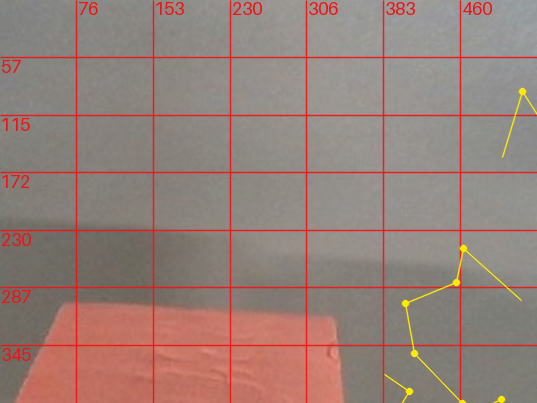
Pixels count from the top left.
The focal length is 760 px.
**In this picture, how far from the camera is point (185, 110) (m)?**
about 0.237 metres

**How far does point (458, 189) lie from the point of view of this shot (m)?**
about 0.243 metres

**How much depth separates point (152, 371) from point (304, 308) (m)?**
about 0.113 metres

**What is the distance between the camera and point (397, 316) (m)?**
about 0.257 metres

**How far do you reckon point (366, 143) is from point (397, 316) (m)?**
about 0.061 metres

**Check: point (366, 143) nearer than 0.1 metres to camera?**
no

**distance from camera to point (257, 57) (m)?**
about 0.232 metres

